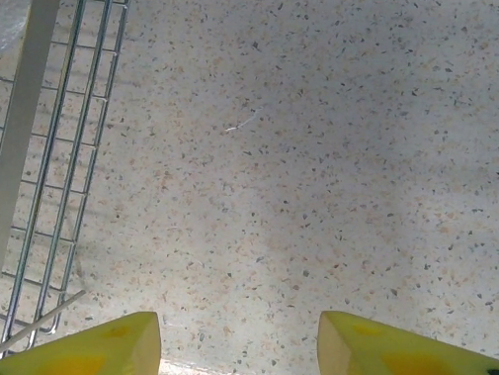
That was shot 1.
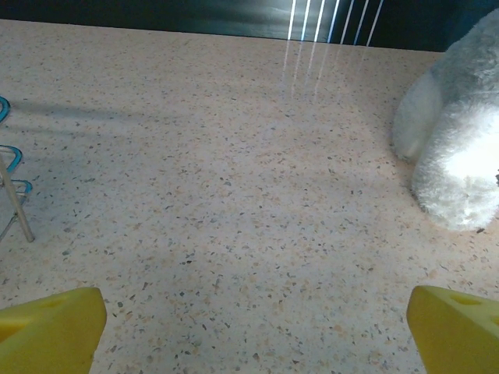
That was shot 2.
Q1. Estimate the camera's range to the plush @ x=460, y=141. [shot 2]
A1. 19.1 cm

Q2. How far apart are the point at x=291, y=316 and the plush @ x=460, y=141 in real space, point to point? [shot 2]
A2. 15.1 cm

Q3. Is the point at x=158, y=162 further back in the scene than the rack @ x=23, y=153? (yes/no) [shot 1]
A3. yes

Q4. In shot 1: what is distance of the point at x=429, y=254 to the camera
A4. 22.1 cm

